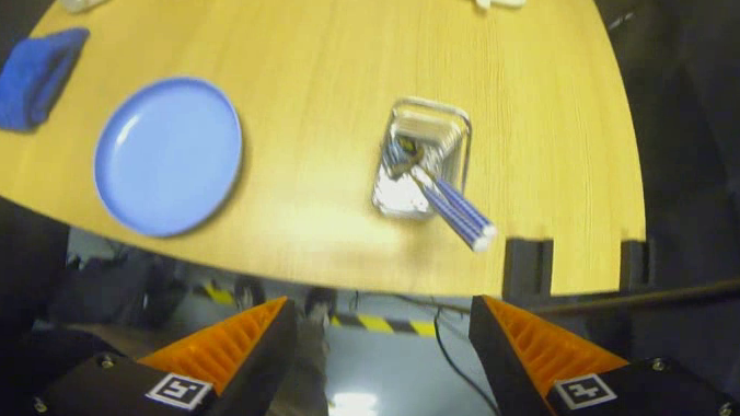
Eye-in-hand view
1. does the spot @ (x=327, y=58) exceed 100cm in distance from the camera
no
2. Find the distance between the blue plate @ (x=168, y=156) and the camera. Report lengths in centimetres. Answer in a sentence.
From the viewpoint of this photo, the blue plate @ (x=168, y=156) is 35.5cm away.
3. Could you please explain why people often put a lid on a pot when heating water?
A lid keeps heat and steam in, so the water boils sooner.
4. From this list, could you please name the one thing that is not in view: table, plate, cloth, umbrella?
Umbrella
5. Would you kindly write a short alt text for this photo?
A gripper with orange fingers faces a wooden table holding a round plate and a clear container with a striped handle sticking out.
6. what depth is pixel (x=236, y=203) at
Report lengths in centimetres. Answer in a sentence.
Pixel (x=236, y=203) is at a depth of 36.5cm.
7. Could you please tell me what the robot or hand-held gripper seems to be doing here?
Working over a table
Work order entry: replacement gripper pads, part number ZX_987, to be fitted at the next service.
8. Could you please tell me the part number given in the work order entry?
ZX_987
